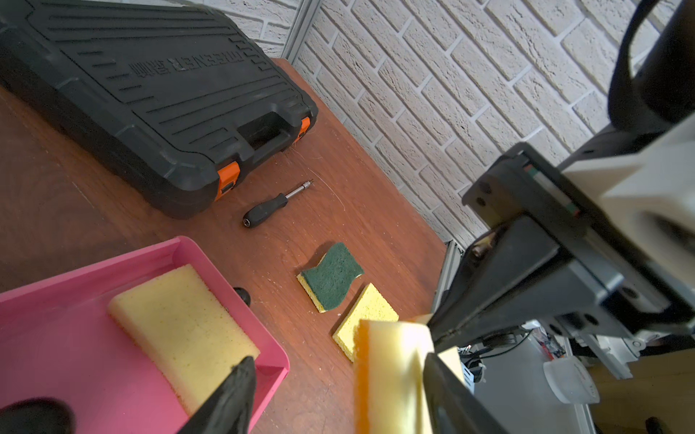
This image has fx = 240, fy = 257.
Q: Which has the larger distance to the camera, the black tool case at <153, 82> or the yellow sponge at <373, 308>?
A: My answer is the yellow sponge.
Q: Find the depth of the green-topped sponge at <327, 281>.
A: It's 37.6cm away.
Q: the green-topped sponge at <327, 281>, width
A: Roughly 6.3cm.
